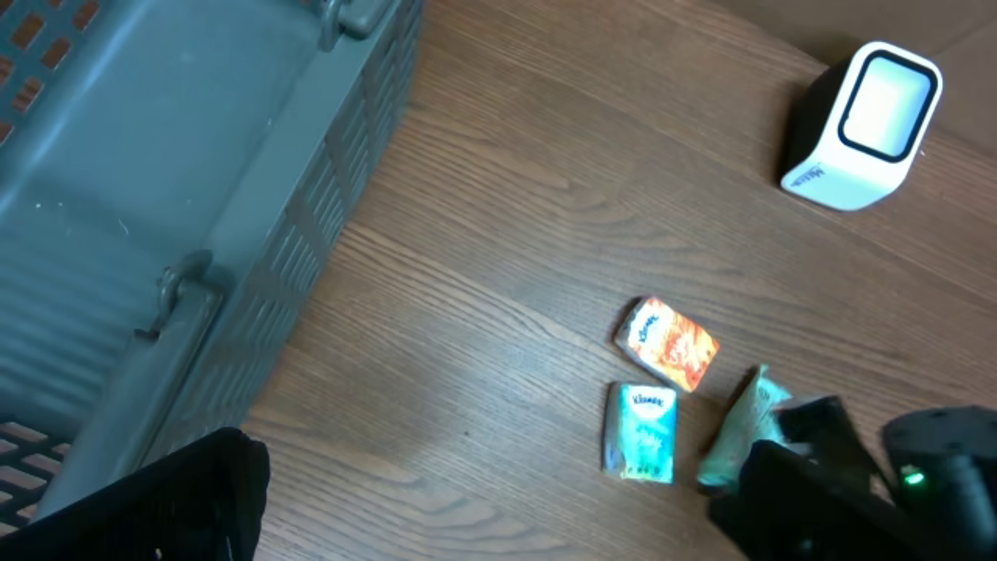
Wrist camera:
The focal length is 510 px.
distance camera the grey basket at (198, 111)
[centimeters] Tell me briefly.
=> The grey basket at (198, 111) appears at a camera distance of 39.3 centimeters.
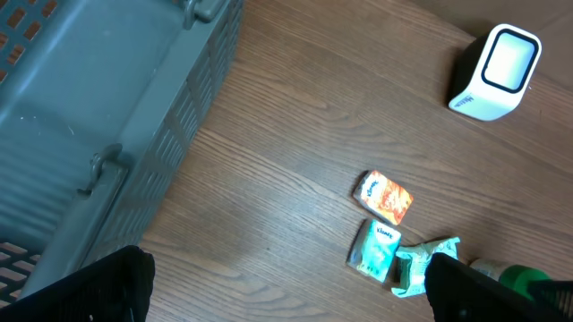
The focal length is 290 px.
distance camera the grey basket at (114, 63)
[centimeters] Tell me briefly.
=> The grey basket at (114, 63) appears at a camera distance of 39.3 centimeters.
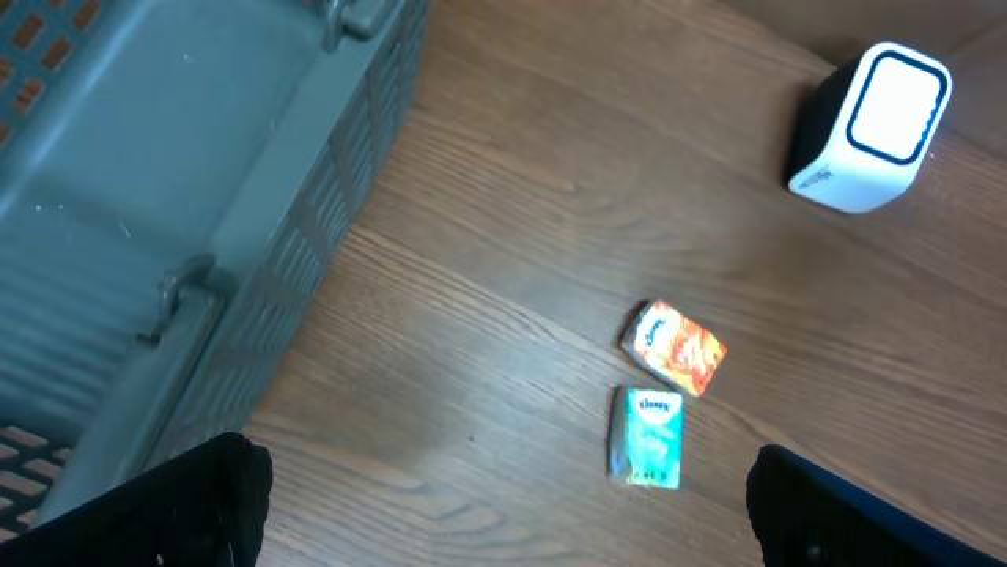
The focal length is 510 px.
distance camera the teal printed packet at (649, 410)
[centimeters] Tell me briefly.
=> The teal printed packet at (649, 410) appears at a camera distance of 41.2 centimeters.
